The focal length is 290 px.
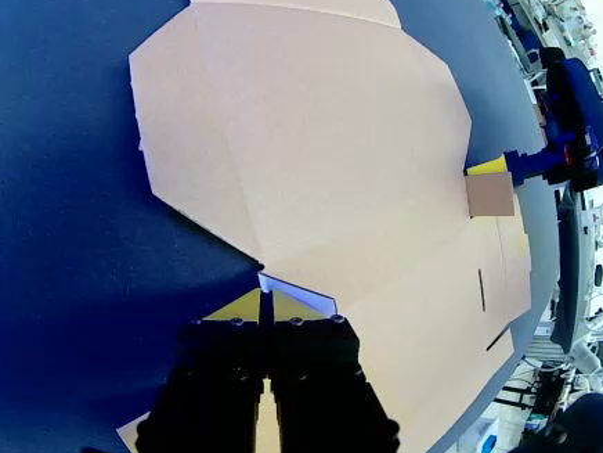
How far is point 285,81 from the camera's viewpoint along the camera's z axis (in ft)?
0.45

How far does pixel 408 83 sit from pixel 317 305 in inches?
6.69

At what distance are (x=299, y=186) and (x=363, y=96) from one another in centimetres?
7.6

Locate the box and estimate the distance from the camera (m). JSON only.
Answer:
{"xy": [292, 121], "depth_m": 0.136}

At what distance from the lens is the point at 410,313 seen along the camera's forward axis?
6.65 inches

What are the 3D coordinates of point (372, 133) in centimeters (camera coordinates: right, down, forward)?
(4.3, -5.3, 16.3)

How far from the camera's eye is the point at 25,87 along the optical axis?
74 mm

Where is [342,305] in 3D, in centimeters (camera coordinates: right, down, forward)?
(2.0, 3.8, 13.8)

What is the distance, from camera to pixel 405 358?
0.551ft

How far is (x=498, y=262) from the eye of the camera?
9.67 inches

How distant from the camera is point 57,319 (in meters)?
0.08

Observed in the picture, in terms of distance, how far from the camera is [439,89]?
215mm

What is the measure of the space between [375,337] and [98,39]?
0.689 feet

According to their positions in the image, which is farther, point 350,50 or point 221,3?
point 350,50

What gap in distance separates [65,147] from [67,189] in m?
0.02

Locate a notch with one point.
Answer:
(300,291)

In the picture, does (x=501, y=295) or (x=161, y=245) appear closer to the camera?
(x=161, y=245)

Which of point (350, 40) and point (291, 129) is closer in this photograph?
point (291, 129)

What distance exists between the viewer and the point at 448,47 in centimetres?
24.8
